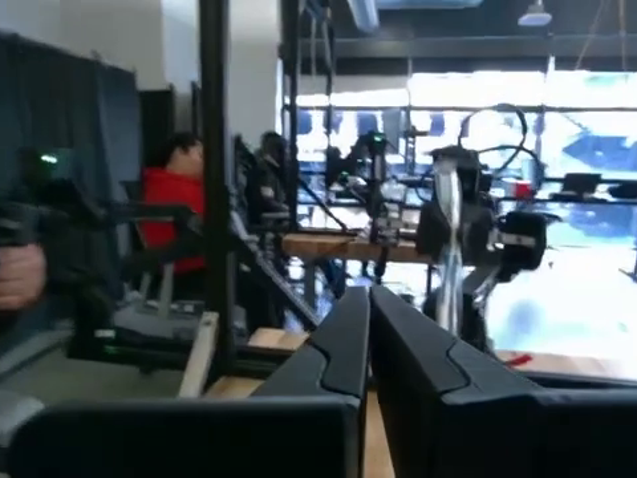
Of the surface at column 597, row 128 and the surface at column 504, row 246, nearest the camera position is the surface at column 504, row 246.
Of the surface at column 599, row 365 and the surface at column 424, row 380, nearest the camera position is the surface at column 424, row 380.
Of the surface at column 431, row 89 and the surface at column 0, row 97, nearest the camera position is the surface at column 0, row 97.
